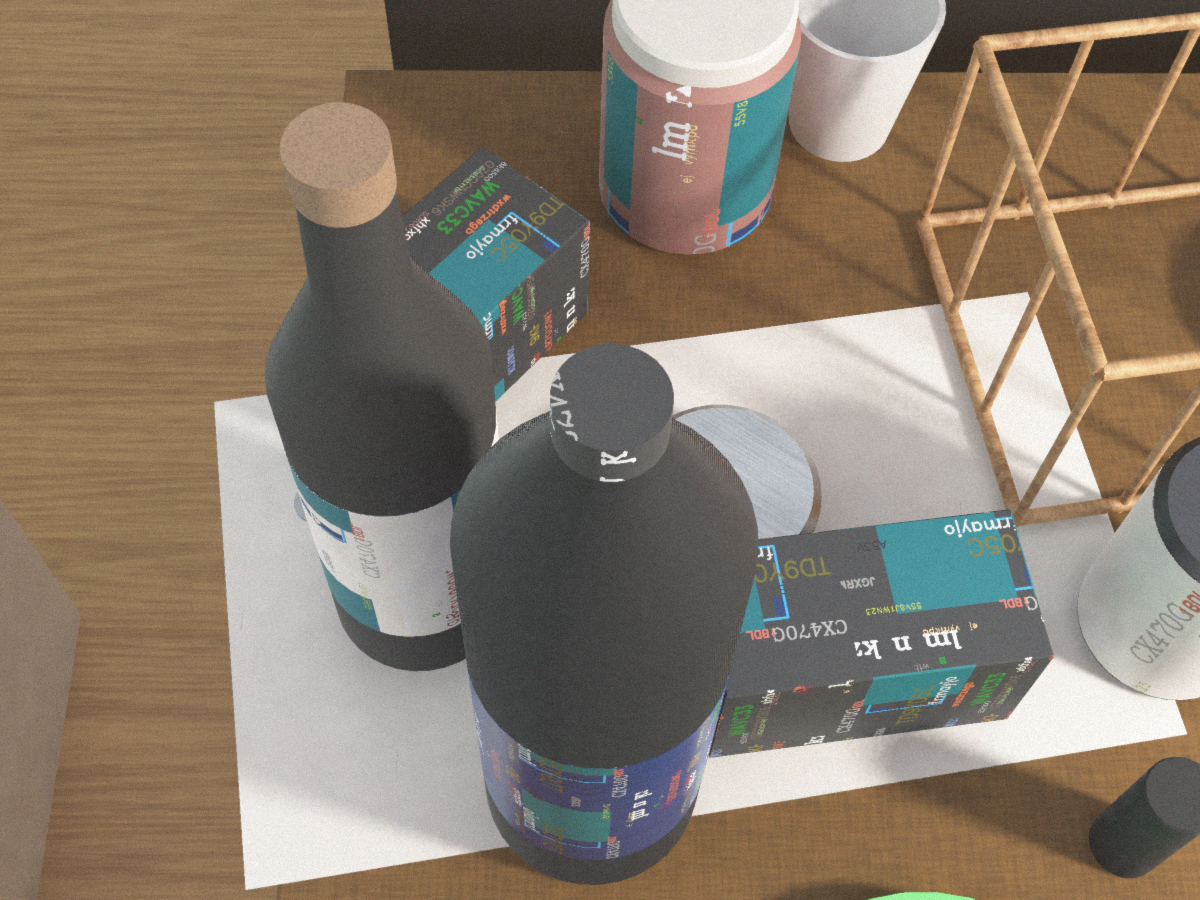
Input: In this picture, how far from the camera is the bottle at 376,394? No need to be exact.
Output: 49 centimeters
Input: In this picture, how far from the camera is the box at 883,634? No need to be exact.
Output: 61 centimeters
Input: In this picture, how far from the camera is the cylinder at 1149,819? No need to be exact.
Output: 58 centimeters
